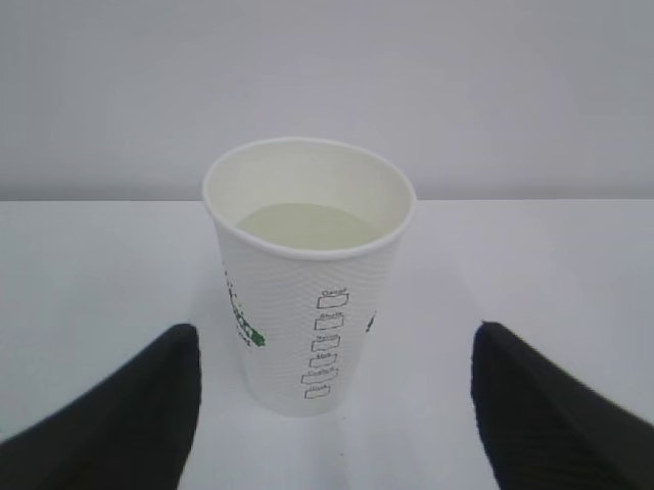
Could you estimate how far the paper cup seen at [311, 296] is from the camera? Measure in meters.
0.18

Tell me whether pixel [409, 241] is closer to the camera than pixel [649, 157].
yes

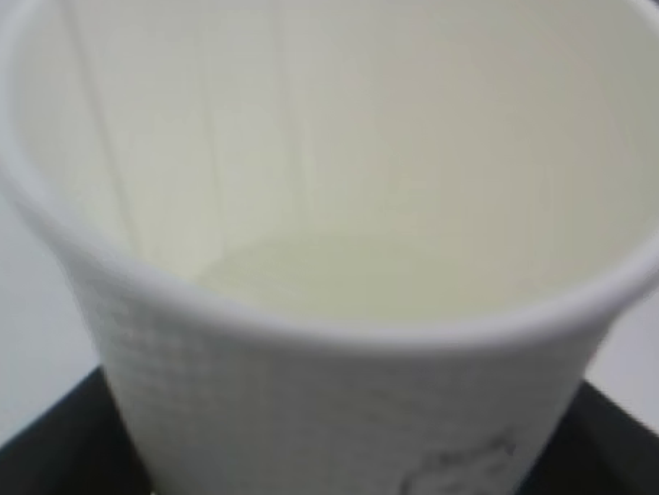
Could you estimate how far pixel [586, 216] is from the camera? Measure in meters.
0.10

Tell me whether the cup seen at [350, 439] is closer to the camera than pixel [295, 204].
yes

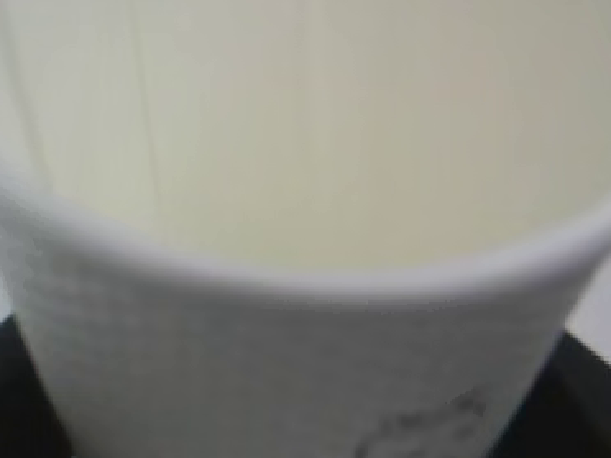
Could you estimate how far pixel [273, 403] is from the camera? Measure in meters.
0.06

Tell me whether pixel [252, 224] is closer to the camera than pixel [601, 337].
yes

